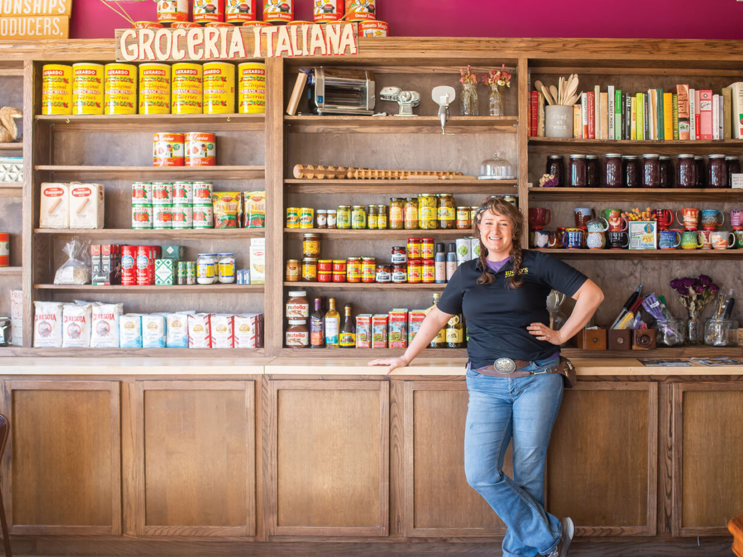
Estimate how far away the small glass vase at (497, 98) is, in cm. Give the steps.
Opposite edges: (496, 84), (496, 116)
True size ≈ 16.6 cm
Size in pixels = 116 - 84 = 32 px
Focal length ≈ 740 px
Depth = focal length * true size / size in pixels = 740 * 16.6 / 32 = 383.9 cm
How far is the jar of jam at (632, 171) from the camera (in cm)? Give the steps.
Opposite edges: (631, 154), (632, 187)
True size ≈ 17.4 cm
Size in pixels = sqrt((632 - 631)^2 + (187 - 154)^2) = 33 px
Depth = focal length * true size / size in pixels = 740 * 17.4 / 33 = 390.2 cm
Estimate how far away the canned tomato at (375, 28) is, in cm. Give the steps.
Opposite edges: (358, 28), (388, 28)
True size ≈ 16.0 cm
Size in pixels = 388 - 358 = 30 px
Depth = focal length * true size / size in pixels = 740 * 16.0 / 30 = 394.7 cm
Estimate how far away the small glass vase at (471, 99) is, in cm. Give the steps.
Opposite edges: (470, 82), (469, 115)
True size ≈ 17.8 cm
Size in pixels = sqrt((470 - 469)^2 + (115 - 82)^2) = 33 px
Depth = focal length * true size / size in pixels = 740 * 17.8 / 33 = 399.2 cm
